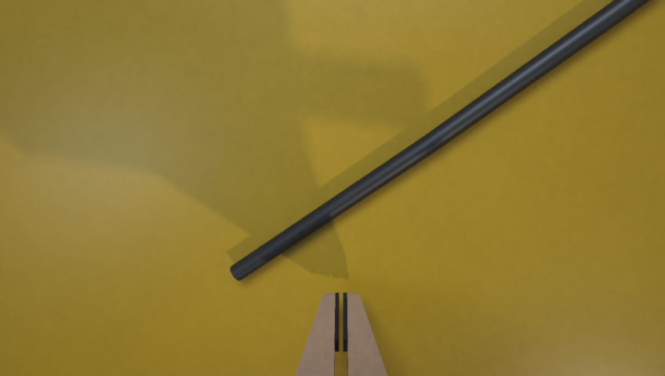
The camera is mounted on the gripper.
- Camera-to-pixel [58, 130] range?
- approximately 5.6 inches
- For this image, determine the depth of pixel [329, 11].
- approximately 4.9 inches
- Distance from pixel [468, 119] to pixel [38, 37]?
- approximately 4.5 inches
